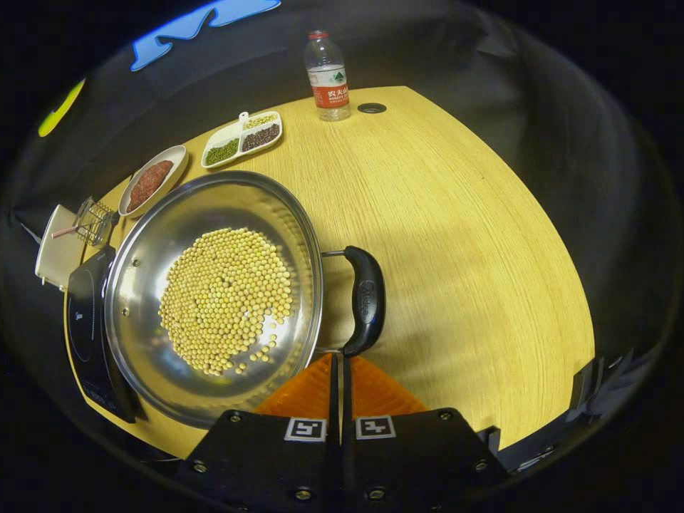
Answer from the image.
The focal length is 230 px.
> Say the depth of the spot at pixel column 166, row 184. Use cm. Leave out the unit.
30.6
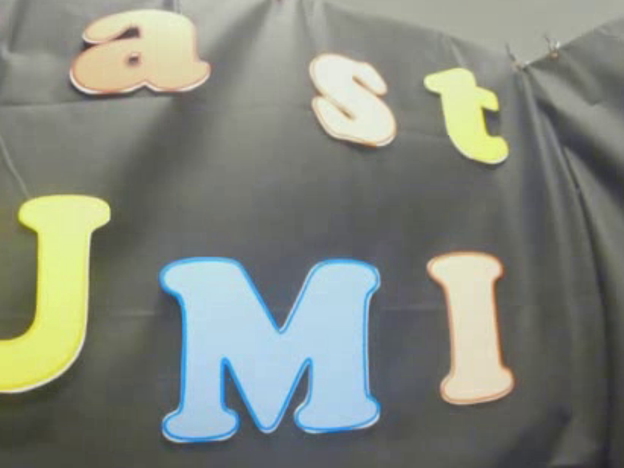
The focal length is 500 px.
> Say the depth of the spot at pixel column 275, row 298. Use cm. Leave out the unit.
80.8
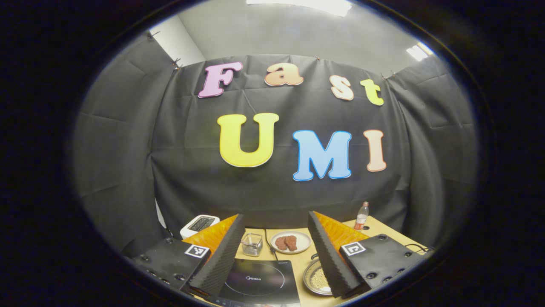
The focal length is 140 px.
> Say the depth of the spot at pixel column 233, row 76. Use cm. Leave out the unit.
83.2
